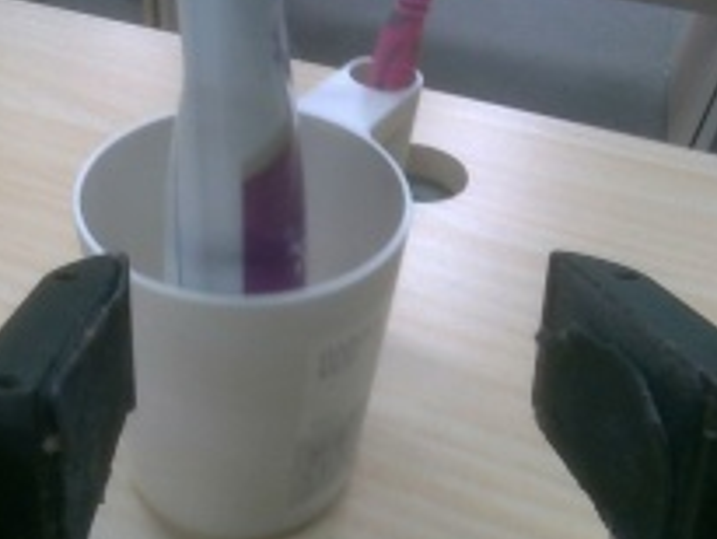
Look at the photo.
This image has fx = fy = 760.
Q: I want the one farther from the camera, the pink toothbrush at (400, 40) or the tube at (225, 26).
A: The pink toothbrush
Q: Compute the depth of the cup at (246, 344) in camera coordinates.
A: 6.0 inches
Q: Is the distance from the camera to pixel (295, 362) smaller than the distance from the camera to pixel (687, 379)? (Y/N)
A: N
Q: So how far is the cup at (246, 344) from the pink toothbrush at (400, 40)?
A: 3.7 inches
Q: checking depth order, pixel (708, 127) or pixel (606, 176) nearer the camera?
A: Pixel (606, 176)
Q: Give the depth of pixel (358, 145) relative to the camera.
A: 7.4 inches
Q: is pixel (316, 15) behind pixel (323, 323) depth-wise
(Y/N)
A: Y
